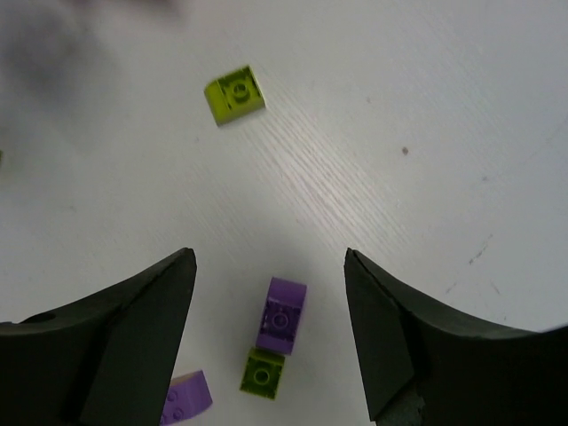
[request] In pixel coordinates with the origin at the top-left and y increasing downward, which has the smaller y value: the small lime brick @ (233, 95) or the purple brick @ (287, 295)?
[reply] the small lime brick
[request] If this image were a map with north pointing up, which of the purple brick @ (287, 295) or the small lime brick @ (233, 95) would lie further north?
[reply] the small lime brick
